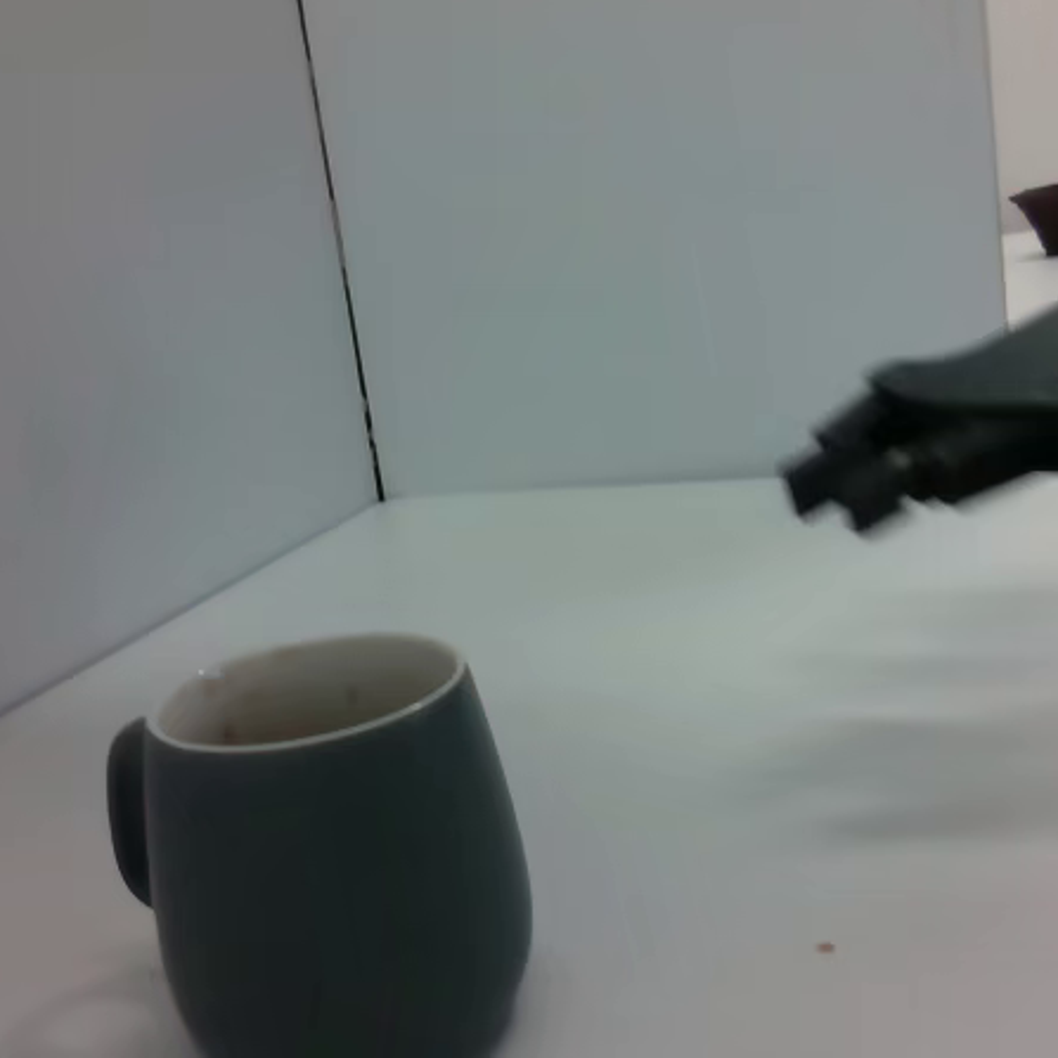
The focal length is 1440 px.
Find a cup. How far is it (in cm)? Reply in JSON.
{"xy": [318, 839], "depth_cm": 31.7}
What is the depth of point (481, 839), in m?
0.34
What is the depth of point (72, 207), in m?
0.71
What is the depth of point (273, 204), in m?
0.87
